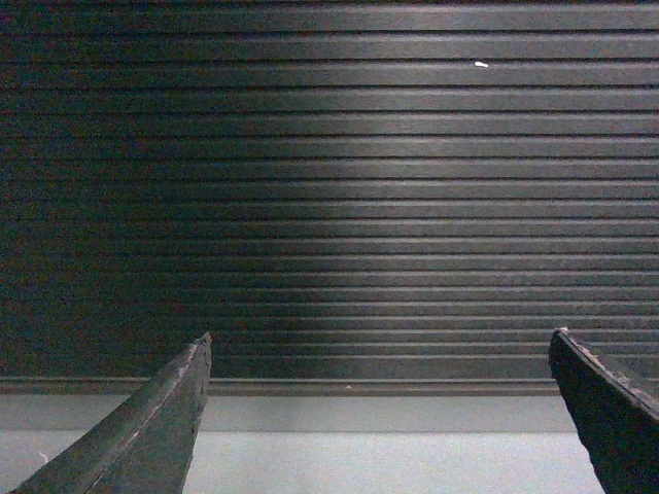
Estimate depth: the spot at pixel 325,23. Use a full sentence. The spot at pixel 325,23 has a depth from the camera of 354 millimetres.
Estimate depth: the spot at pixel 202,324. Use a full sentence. The spot at pixel 202,324 has a depth from the camera of 520 millimetres.
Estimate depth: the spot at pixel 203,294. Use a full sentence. The spot at pixel 203,294 has a depth from the camera of 496 millimetres.
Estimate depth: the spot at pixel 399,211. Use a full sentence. The spot at pixel 399,211 has a depth from the camera of 442 millimetres.
